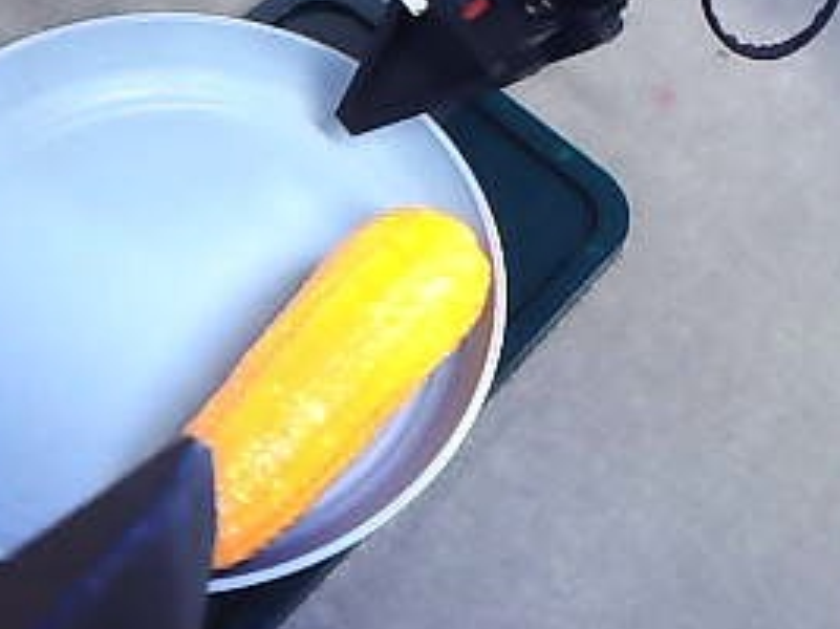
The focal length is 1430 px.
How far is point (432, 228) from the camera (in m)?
0.454
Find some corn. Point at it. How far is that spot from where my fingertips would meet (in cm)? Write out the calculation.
Where the fingertips would meet: at (560, 471), depth ≈ 12.3 cm
Corn: at (404, 284), depth ≈ 43.7 cm
Ahead = object depth − fingertip depth = 43.7 − 12.3 = 31.4 cm
Right of the fingertips ≈ -4.5 cm
Down from the fingertips ≈ 1.8 cm
Total distance = √(ahead² + right² + down²) = √(31.4² + (-4.5)² + 1.8²) = 31.8 cm
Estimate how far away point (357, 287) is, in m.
0.435
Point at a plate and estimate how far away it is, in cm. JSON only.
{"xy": [73, 234], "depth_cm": 47.2}
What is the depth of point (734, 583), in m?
0.453
